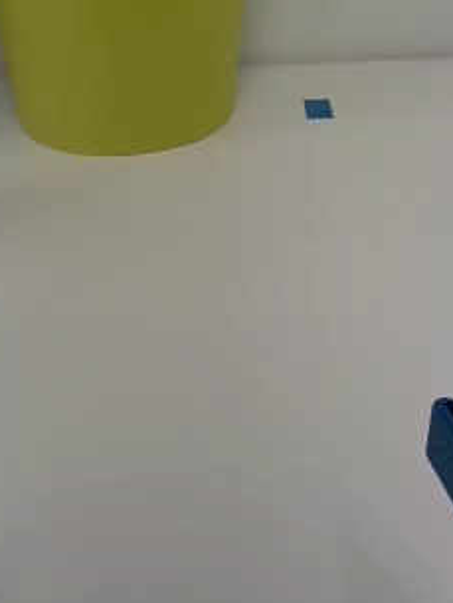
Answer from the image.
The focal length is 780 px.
- I want to know how far the spot at pixel (424,461) is from the camera. In centimeters, please.
- 29.4 cm
- Less than 10 cm between the lens and the spot at pixel (202,437)? Reply YES or NO.
- NO
- Need the camera-distance difference: the spot at pixel (232,303) minus the spot at pixel (317,431). In centimeters, please.
- 6.8 cm
